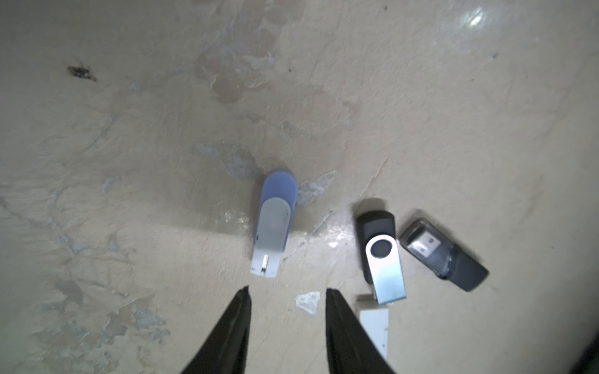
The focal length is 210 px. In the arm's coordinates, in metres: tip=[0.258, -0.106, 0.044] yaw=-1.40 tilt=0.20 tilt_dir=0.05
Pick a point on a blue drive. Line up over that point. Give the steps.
Blue drive: pixel (275, 224)
Spot straight below the gripper: (292, 256)
Error right in the picture ~ -0.009 m
Error up in the picture ~ 0.025 m
Picture right, in the arm's axes = (cos(yaw), sin(yaw)) = (cos(-1.40), sin(-1.40)) = (0.170, -0.985)
Picture up, in the arm's axes = (-sin(yaw), cos(yaw)) = (0.985, 0.170)
Move = error right * picture right + error up * picture up = -0.009 * (0.170, -0.985) + 0.025 * (0.985, 0.170) = (0.023, 0.013) m
Target = tip + move = (0.258, -0.106) + (0.023, 0.013) = (0.281, -0.093) m
Length of the move = sqrt(0.023**2 + 0.013**2) = 0.026 m
Lined up already (within 0.02 m)? 0.026 >= 0.02, so no
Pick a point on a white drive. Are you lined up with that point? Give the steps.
White drive: pixel (373, 321)
Spot straight below the gripper: (292, 256)
Error right in the picture ~ 0.051 m
Error up in the picture ~ -0.041 m
Picture right, in the arm's axes = (cos(yaw), sin(yaw)) = (cos(-1.40), sin(-1.40)) = (0.170, -0.985)
Picture up, in the arm's axes = (-sin(yaw), cos(yaw)) = (0.985, 0.170)
Move = error right * picture right + error up * picture up = 0.051 * (0.170, -0.985) + (-0.041) * (0.985, 0.170) = (-0.032, -0.057) m
Target = tip + move = (0.258, -0.106) + (-0.032, -0.057) = (0.226, -0.163) m
Length of the move = sqrt((-0.032)**2 + (-0.057)**2) = 0.065 m
Lined up (within 0.02 m)? 0.065 >= 0.02, so no
